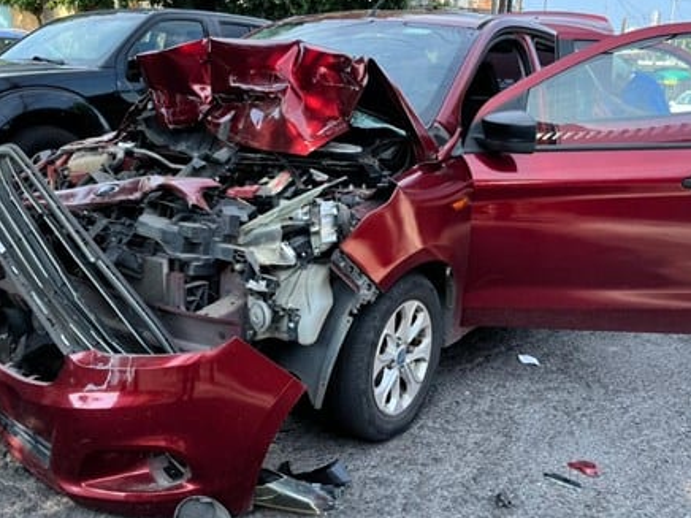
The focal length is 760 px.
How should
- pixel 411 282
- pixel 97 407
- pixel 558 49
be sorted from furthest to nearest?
pixel 558 49, pixel 411 282, pixel 97 407

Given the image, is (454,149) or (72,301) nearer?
(72,301)

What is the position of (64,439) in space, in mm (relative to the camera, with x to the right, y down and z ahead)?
(-859, 550, 2334)

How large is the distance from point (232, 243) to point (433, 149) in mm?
1077

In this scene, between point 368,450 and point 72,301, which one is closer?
point 72,301

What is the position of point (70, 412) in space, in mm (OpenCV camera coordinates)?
(-815, 455, 2262)

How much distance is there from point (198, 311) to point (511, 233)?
152cm

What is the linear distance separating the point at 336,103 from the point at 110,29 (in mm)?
3884

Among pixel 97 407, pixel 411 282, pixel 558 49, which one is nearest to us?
pixel 97 407

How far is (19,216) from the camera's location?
269 centimetres

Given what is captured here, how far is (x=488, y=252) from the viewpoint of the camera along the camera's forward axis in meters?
3.46

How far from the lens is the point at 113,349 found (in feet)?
8.22

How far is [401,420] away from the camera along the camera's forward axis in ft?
10.6

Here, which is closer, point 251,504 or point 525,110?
point 251,504

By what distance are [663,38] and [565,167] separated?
883 mm

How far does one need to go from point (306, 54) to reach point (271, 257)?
1048 millimetres

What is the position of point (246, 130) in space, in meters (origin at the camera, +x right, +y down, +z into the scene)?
(-0.43, -0.56, 3.28)

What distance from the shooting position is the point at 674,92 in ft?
12.1

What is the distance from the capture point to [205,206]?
9.01ft

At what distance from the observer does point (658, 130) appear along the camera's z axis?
11.8 ft

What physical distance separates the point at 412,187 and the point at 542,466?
1251 millimetres

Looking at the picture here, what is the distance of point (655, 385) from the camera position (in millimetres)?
4010

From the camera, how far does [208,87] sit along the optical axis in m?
3.47
